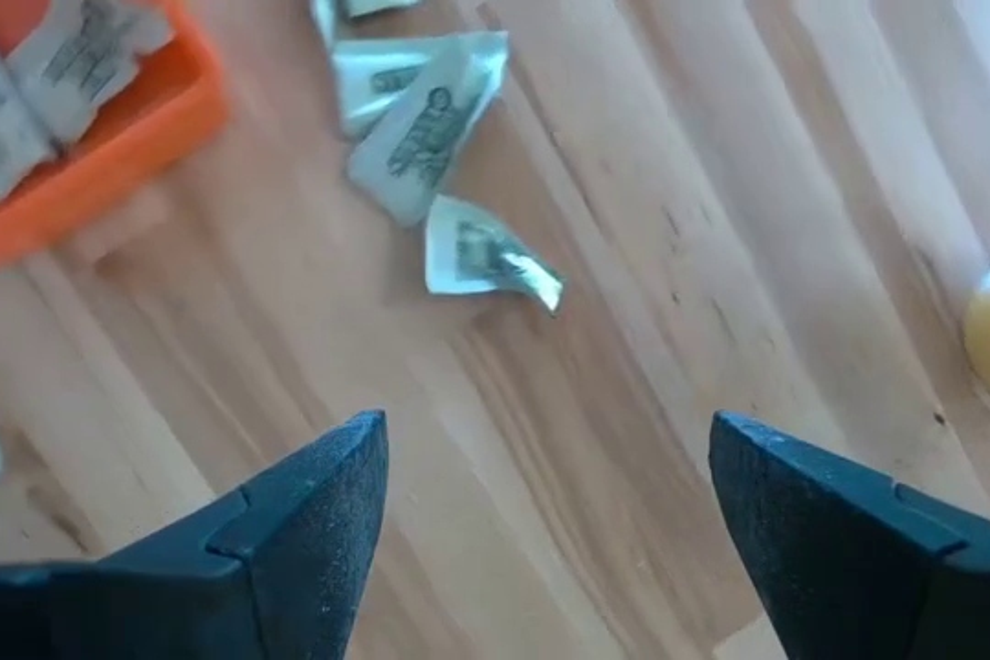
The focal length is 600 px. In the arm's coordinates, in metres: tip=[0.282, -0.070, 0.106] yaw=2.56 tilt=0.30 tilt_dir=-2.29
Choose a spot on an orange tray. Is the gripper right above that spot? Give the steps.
Orange tray: at (37, 220)
Spot straight below the gripper: (513, 362)
Gap right in the picture ≈ -0.143 m
Gap up in the picture ≈ 0.048 m
Picture right, in the arm's axes = (cos(yaw), sin(yaw)) = (cos(2.56), sin(2.56)) = (-0.836, 0.549)
Picture up, in the arm's axes = (-sin(yaw), cos(yaw)) = (-0.549, -0.836)
Move = gap right × picture right + gap up × picture up = -0.143 × (-0.836, 0.549) + 0.048 × (-0.549, -0.836) = (0.093, -0.119) m
Target = tip + move = (0.282, -0.070) + (0.093, -0.119) = (0.375, -0.189) m
Length of the move = √(0.093² + (-0.119)²) = 0.151 m
Lined up (within 0.02 m)? 0.151 ≥ 0.02, so no
